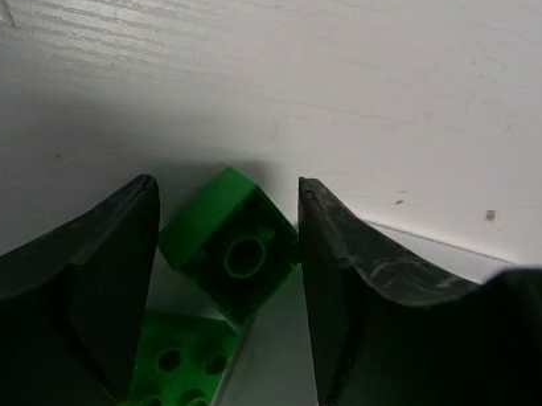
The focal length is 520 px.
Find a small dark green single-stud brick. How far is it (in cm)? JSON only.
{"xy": [232, 243], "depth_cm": 14.0}
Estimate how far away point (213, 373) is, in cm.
16.3
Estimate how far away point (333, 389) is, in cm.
8.9
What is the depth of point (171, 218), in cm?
15.4
